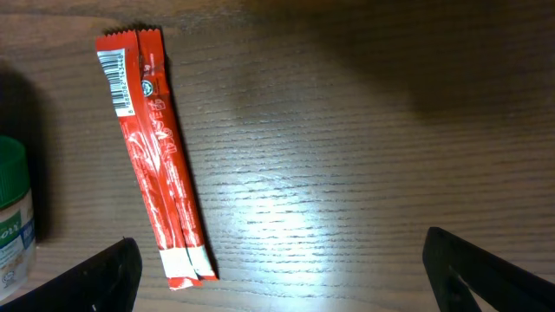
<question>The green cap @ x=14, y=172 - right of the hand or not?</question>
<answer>no</answer>
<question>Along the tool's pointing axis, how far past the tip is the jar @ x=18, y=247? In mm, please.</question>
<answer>roughly 50 mm</answer>
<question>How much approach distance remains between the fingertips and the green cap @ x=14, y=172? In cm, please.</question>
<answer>roughly 6.1 cm</answer>
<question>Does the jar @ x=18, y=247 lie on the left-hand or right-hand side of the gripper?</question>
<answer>left</answer>
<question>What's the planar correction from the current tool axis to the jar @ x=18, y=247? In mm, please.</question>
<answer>146 mm to the left, 43 mm down</answer>
